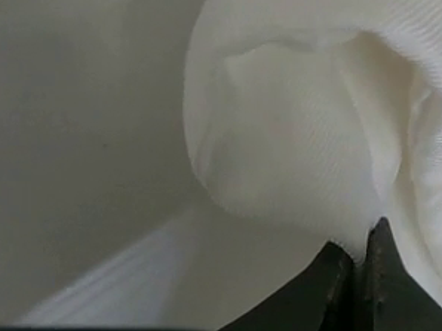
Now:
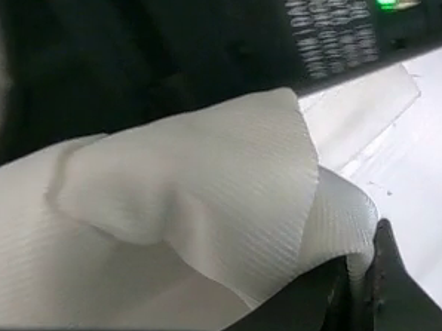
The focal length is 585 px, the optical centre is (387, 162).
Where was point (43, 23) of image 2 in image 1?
moved
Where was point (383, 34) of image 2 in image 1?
out of view
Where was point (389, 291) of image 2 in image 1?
on the gripper
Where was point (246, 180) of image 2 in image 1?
out of view
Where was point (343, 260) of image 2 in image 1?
on the gripper
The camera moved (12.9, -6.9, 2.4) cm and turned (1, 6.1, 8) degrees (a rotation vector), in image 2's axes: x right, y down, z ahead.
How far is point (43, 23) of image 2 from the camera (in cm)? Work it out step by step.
Match in image 1: it moved, so can't triangulate
Depth ≈ 12.7 cm
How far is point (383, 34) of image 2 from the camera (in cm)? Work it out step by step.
Match in image 1: out of view, so can't triangulate
Depth ≈ 14.3 cm
